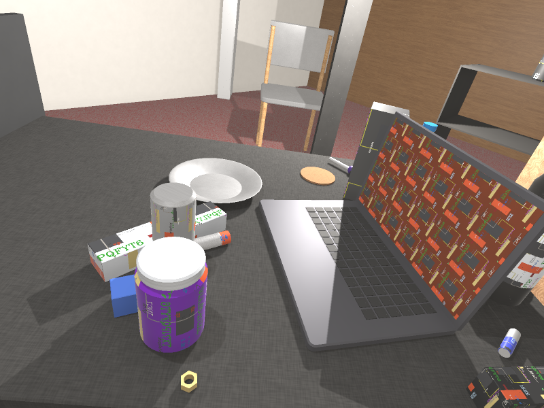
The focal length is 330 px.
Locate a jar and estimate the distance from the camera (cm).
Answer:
[171,293], 31.1 cm

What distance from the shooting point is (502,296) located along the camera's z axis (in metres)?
0.50

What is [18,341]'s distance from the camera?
34.7 centimetres

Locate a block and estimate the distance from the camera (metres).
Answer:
(123, 295), 0.376 metres

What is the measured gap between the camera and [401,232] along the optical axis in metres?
0.55

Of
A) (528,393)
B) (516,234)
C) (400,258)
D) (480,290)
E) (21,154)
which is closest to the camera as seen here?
(528,393)

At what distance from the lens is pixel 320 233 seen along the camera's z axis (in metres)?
0.57

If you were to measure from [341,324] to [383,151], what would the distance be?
347 millimetres

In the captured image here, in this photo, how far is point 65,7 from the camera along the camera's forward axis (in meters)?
2.26

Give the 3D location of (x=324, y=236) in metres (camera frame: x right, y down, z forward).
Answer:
(0.091, 0.056, 0.567)

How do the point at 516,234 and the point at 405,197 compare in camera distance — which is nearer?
the point at 516,234

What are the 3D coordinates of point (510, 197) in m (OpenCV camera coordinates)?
(0.282, -0.008, 0.387)

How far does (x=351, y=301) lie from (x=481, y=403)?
0.17 m

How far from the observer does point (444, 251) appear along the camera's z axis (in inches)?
18.42

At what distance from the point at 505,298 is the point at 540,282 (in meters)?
0.48

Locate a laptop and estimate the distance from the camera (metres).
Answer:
(402, 244), 0.548 metres

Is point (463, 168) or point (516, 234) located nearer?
point (516, 234)

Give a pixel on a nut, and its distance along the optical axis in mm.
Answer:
[191,385], 327 mm

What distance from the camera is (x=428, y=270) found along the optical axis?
19.34 inches

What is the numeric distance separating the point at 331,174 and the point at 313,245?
30.7cm

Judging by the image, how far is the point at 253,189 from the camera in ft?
2.16
